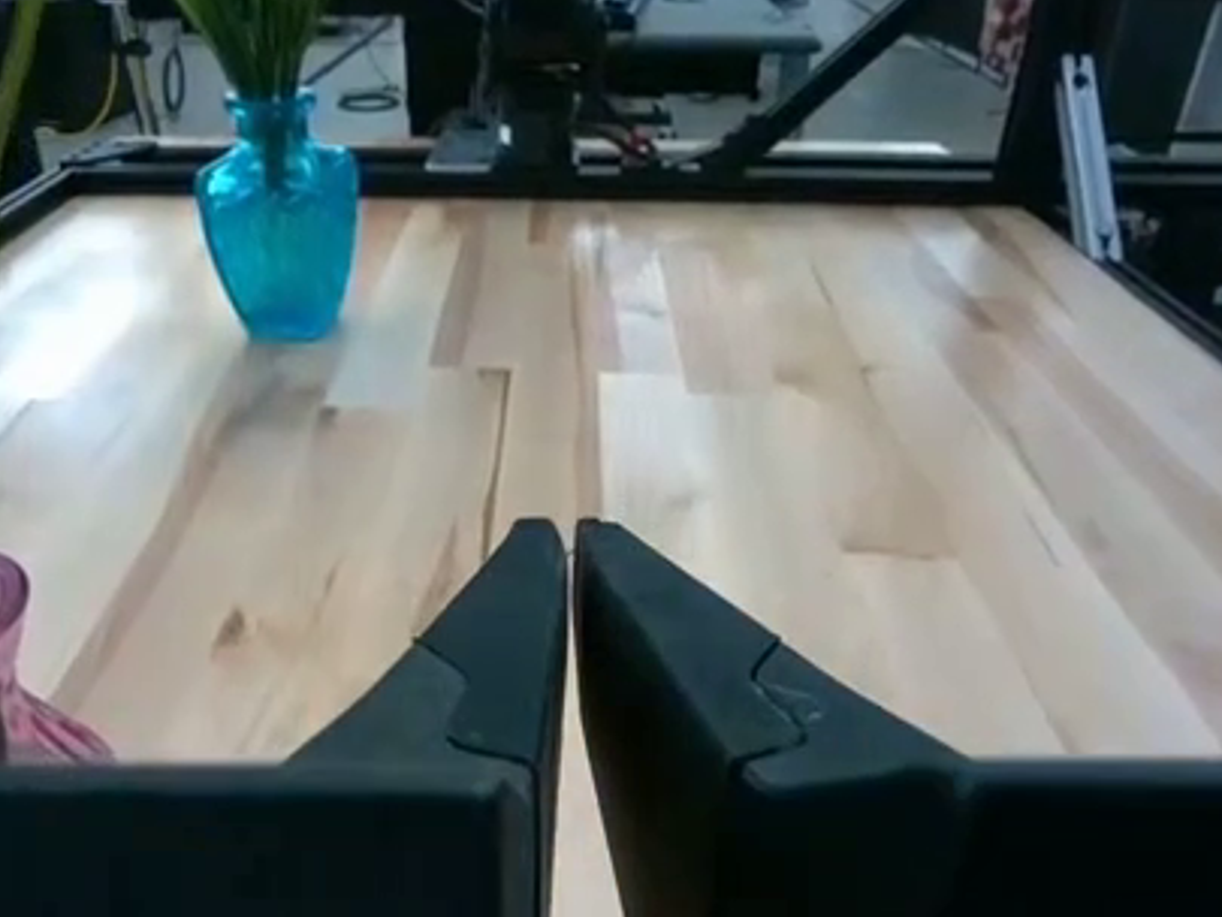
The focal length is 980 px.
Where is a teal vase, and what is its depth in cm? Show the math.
Position in the image: (279, 185)
Endpoints: (277, 101), (277, 339)
Span in the image = 339 - 101 = 238 px
Actual span ~ 12.5 cm
Depth = focal length * actual span / span in the image = 980 * 12.5 / 238 = 51.5 cm
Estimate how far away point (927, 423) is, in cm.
44.8
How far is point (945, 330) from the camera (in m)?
0.532
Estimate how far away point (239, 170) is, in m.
0.496
